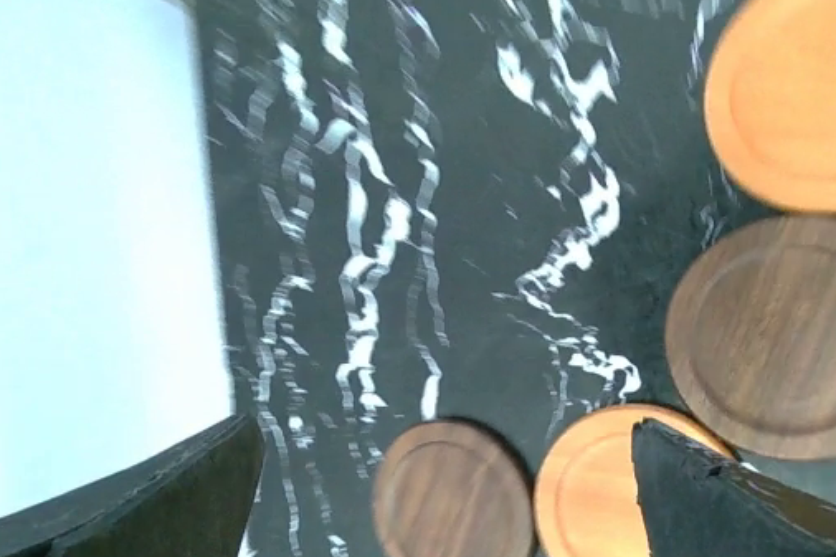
**How far forward, along the gripper's axis, is the dark wood coaster located at column 802, row 331 from the tips of the jaws? Roughly is fine. Say it as you would aloud.**
seventy-four millimetres

**Say whether the arm needs to shift left or right to align with the dark wood coaster located at column 802, row 331.**
right

